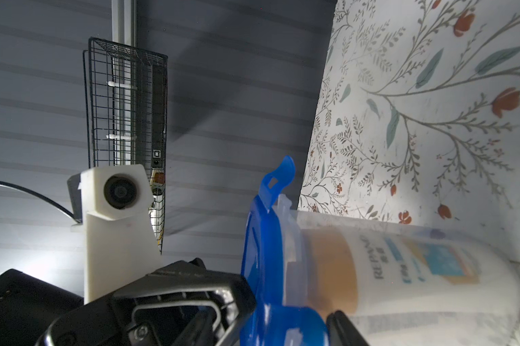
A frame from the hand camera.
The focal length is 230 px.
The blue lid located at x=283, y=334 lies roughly 10 mm from the fingertips.
